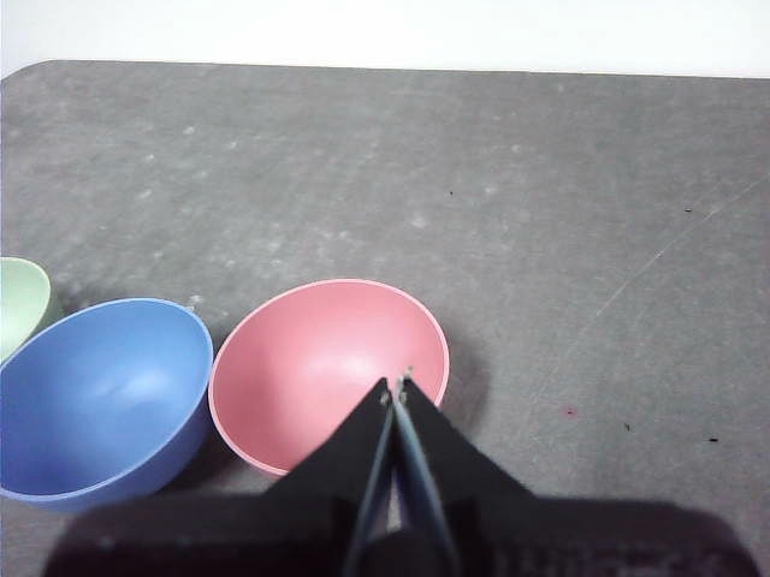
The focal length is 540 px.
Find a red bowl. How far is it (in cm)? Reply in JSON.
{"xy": [301, 361], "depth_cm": 39.8}
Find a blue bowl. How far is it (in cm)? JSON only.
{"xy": [105, 411], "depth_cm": 39.3}
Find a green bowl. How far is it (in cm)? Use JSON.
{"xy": [30, 307], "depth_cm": 44.7}
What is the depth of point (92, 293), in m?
0.498
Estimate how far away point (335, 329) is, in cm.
40.0
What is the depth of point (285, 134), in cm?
66.9
